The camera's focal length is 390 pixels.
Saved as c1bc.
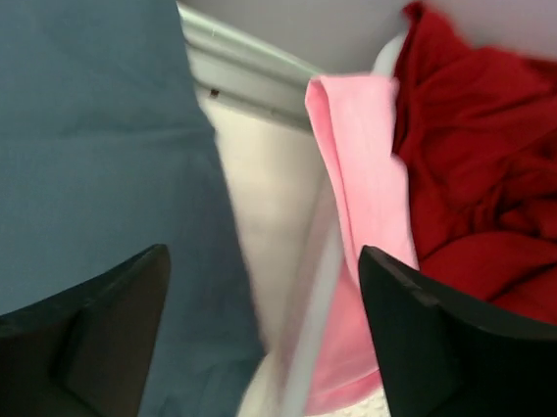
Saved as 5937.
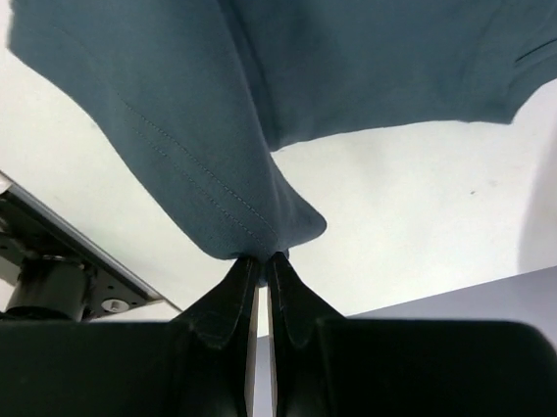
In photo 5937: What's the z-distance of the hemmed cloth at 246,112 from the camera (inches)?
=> 6.4 in
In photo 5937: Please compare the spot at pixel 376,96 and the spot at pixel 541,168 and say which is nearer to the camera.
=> The spot at pixel 376,96
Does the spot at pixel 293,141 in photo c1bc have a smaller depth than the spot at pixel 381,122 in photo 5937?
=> No
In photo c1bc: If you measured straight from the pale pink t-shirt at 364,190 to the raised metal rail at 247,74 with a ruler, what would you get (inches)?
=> 6.4 in
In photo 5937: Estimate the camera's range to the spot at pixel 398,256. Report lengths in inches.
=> 16.2 in
